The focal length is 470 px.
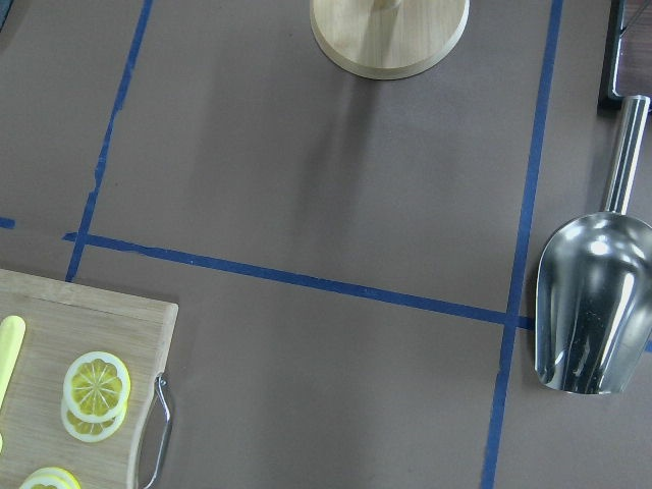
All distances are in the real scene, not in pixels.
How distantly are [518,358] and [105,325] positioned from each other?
36.0 centimetres

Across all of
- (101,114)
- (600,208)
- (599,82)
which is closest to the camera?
(600,208)

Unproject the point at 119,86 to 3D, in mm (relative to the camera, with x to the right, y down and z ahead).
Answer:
(-209, -158, 474)

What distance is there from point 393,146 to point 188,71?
0.713ft

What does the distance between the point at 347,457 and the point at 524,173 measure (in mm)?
292

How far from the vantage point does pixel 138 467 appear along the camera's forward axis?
40.7 centimetres

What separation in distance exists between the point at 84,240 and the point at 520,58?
447 mm

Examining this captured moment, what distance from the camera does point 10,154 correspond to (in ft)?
1.549

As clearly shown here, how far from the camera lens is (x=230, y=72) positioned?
18.30 inches

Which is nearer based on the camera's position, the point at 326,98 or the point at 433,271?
the point at 433,271

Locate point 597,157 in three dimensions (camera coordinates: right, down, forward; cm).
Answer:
(24.1, -7.6, 41.9)

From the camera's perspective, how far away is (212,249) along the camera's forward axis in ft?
1.434

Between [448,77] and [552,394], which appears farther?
[448,77]

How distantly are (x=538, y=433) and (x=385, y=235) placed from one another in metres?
0.207

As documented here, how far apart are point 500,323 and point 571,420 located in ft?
0.309

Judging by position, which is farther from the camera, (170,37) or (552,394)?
(170,37)

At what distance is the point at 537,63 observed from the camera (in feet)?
1.437

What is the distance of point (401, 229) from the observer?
1.392 feet

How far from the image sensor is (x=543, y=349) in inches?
15.08

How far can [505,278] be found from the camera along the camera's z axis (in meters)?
0.409

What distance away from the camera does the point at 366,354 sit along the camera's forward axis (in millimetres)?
410

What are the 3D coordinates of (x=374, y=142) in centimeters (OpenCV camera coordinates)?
(4.4, -9.4, 44.0)

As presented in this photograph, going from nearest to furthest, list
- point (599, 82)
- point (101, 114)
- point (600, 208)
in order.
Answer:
point (600, 208) < point (599, 82) < point (101, 114)
